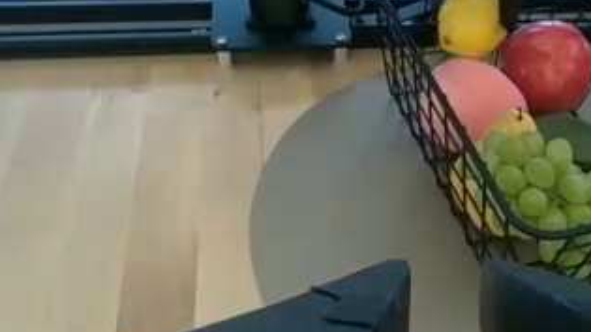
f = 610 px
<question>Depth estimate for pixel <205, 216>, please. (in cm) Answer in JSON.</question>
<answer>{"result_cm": 46.5}</answer>
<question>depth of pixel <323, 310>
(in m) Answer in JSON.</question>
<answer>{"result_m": 0.073}</answer>
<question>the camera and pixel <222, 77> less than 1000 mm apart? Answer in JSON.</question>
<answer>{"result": true}</answer>
